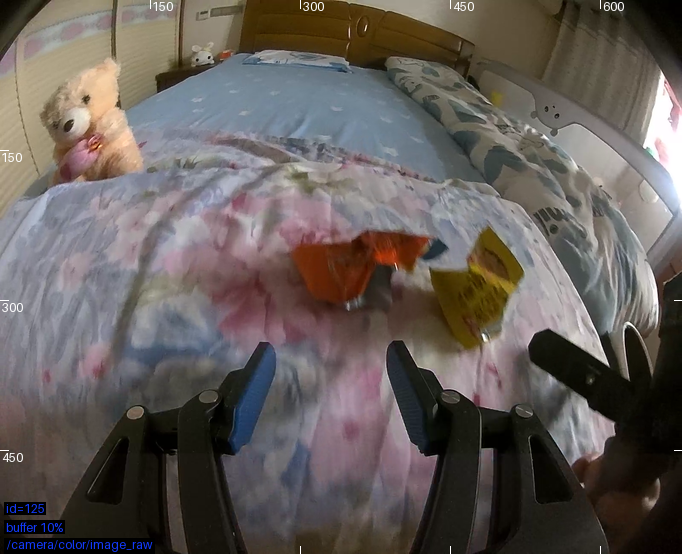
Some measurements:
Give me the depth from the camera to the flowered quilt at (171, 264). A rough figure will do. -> Its depth is about 16 centimeters.
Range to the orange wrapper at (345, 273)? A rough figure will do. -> Somewhere near 15 centimeters.
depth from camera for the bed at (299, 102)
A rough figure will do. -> Estimated at 65 centimeters.
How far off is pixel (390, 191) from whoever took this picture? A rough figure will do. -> Depth: 25 centimeters.
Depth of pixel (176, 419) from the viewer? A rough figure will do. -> Pixel (176, 419) sits about 7 centimeters away.
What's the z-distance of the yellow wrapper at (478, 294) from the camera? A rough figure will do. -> I'd say 14 centimeters.
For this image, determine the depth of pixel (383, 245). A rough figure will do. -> Around 14 centimeters.
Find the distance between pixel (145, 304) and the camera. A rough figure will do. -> Approximately 14 centimeters.
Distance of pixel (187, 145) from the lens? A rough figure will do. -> Roughly 37 centimeters.
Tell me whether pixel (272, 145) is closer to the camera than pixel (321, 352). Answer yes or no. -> No
